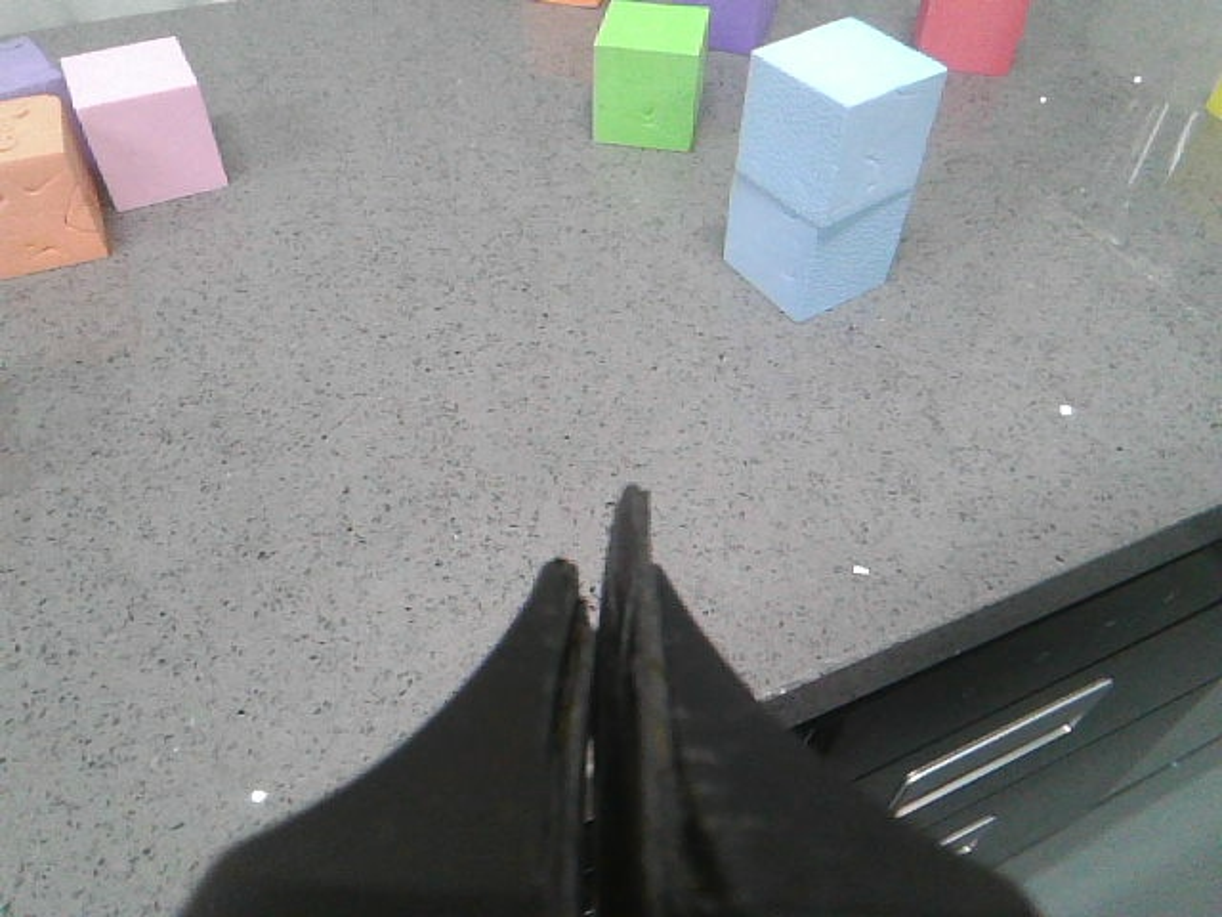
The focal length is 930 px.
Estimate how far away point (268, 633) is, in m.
0.342
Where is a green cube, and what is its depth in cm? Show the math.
Location: (652, 46)
Edge pixels: (594, 69), (702, 79)
Size in the image = √((702 − 594)² + (79 − 69)²) = 108 px
True size ≈ 6.2 cm
Distance = focal length × true size ÷ size in the image = 930 × 6.2 ÷ 108 = 53.4 cm
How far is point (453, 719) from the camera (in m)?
0.076
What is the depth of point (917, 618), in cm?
35.1
